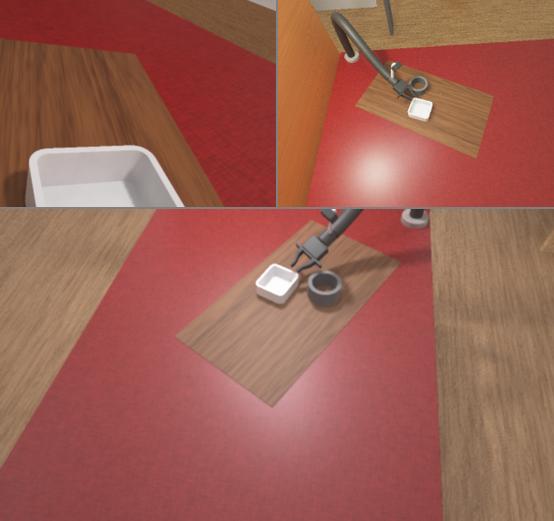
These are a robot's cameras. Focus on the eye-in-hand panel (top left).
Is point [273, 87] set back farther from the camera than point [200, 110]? yes
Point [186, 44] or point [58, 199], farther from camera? point [186, 44]
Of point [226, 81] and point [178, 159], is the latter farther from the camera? no
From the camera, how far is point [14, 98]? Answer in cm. 33.7
